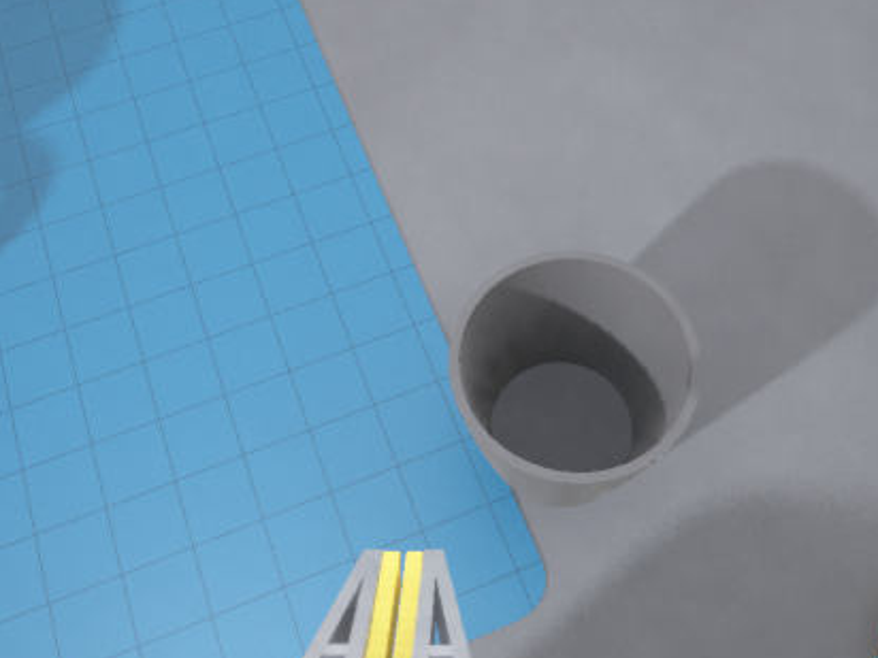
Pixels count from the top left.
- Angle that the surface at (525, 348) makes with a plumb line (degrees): 10
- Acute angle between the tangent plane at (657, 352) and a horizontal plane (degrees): 81
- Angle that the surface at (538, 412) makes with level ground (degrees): 0
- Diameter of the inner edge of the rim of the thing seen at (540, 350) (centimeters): 4.7
